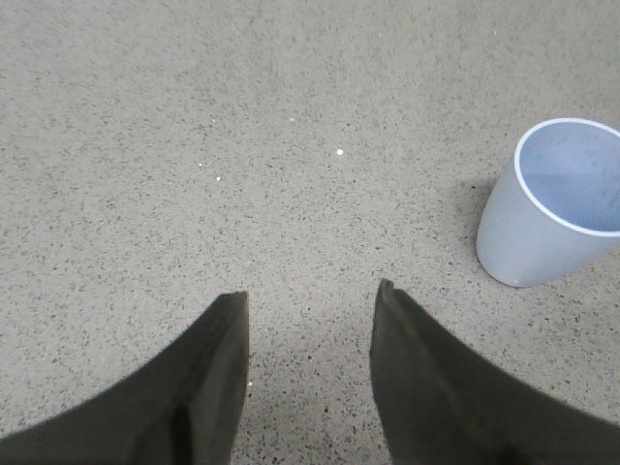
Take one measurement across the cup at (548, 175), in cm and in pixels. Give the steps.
Actual size ≈ 9.8 cm
Edges: (548, 120), (548, 279)
Size in pixels = 279 − 120 = 159 px
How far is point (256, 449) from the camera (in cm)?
27.9
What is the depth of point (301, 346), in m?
0.310
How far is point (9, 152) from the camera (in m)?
0.380
